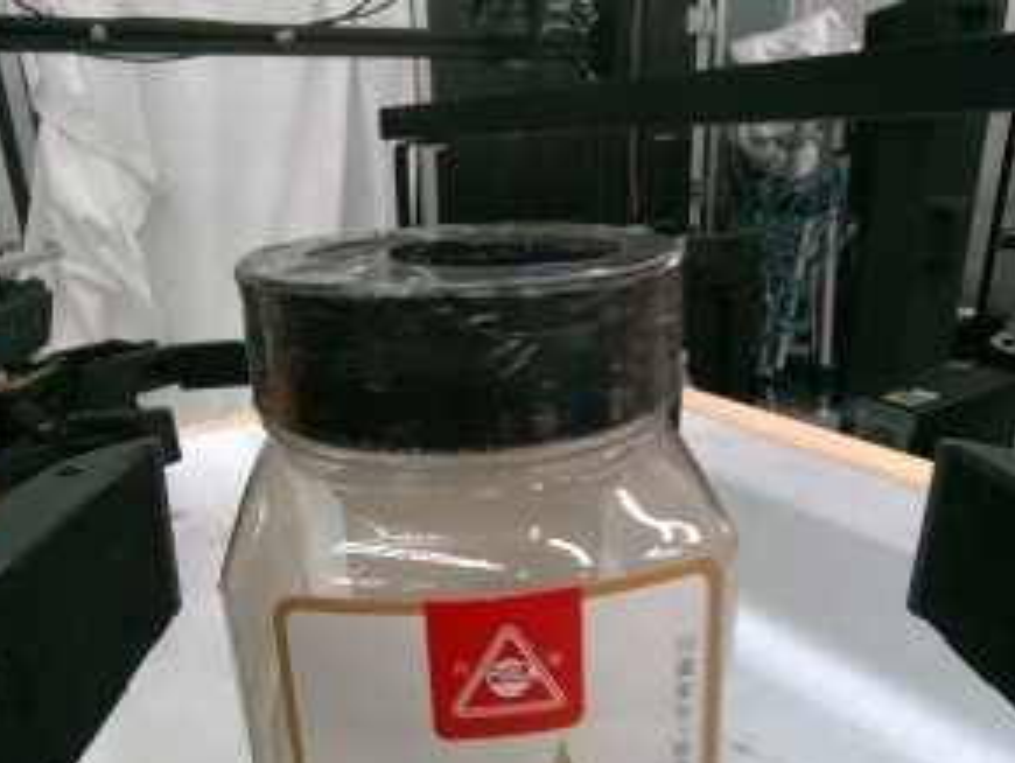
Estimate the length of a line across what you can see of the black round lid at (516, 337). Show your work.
Real size ≈ 5.7 cm
Opposite edges: (246, 337), (680, 337)
Apparent size = 680 - 246 = 434 px
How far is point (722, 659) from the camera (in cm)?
10.5
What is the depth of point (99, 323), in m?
1.591
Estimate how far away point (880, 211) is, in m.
2.188
